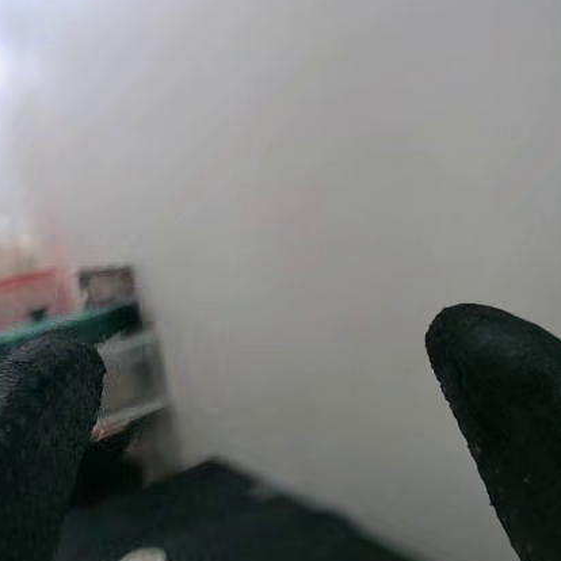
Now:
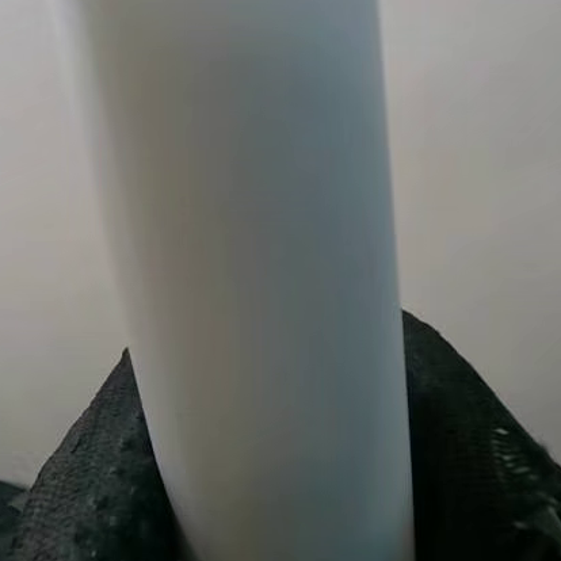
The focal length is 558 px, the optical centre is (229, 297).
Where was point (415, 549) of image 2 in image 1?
out of view
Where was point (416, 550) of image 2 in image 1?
moved
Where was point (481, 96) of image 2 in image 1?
out of view
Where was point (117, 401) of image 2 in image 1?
on the gripper
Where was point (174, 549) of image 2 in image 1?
on the gripper
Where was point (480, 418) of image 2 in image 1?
on the gripper
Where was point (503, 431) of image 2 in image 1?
on the gripper
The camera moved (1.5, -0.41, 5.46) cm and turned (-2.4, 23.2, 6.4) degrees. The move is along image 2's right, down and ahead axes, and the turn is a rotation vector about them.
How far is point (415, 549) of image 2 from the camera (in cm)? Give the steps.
Same point in image 1: out of view, so can't triangulate
Depth ≈ 6.4 cm
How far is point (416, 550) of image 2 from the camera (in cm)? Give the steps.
Same point in image 1: it moved, so can't triangulate
Depth ≈ 6.4 cm
